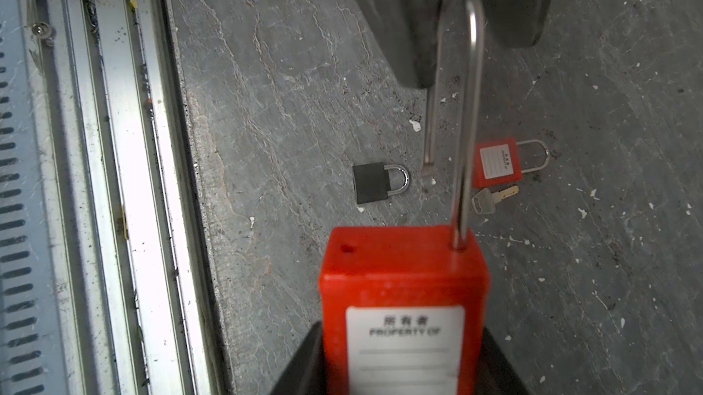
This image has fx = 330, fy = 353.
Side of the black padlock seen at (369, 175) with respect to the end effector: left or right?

Left.

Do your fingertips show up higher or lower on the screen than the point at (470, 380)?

Higher.

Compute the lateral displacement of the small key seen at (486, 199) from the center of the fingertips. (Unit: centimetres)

Right 8.8 cm.

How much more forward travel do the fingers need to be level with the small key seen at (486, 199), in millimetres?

204 mm.

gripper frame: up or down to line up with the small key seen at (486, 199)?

Down.

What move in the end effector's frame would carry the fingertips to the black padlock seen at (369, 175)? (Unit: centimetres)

Left 2.3 cm; down 6.0 cm; forward 18.8 cm.

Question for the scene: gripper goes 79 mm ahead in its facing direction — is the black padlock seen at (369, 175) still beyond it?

Yes.

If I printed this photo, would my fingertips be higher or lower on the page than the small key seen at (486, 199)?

Lower.

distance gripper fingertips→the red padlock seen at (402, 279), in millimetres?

33 mm.

